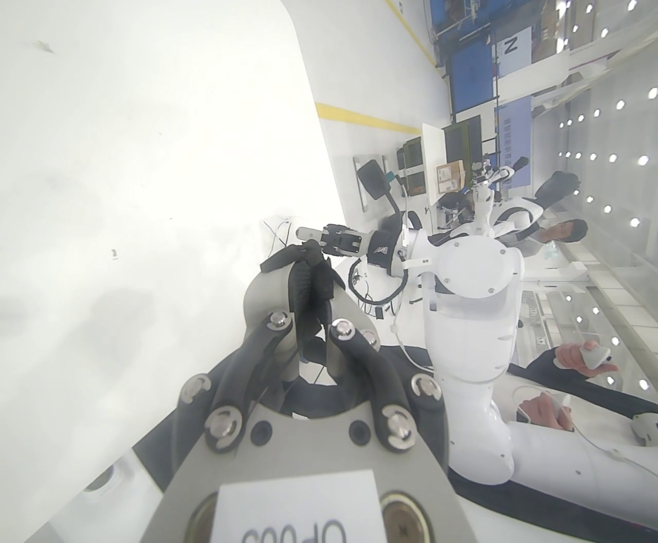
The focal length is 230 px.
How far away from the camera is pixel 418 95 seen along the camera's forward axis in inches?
147.03

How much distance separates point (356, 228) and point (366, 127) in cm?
108.4

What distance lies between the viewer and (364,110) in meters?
2.29

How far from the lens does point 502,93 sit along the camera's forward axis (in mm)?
4635

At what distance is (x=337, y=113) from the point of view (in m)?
1.90

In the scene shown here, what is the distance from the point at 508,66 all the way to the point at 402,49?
2893 mm

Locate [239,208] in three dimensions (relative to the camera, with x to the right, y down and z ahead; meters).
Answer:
(-0.133, -0.106, 0.394)

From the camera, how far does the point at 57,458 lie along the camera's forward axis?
0.734 ft

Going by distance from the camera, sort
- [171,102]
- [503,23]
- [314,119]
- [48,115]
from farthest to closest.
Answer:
[503,23]
[314,119]
[171,102]
[48,115]

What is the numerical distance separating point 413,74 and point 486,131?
7.265 feet

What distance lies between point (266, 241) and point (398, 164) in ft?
9.96

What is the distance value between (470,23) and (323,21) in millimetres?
4642

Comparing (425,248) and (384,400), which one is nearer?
(384,400)

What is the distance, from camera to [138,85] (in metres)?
0.29

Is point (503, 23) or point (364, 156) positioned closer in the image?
point (364, 156)

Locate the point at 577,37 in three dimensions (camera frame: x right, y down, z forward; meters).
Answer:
(4.585, -4.073, 4.011)

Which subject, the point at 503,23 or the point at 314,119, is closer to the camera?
the point at 314,119

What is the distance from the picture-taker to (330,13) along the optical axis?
72.57 inches

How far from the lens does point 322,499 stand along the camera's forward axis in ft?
0.16

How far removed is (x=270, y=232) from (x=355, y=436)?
41.5cm

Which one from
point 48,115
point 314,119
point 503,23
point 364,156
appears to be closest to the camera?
point 48,115

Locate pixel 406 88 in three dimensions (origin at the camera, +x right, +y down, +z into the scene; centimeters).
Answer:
(130.3, -263.2, 331.8)

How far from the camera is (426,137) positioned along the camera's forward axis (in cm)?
173.9
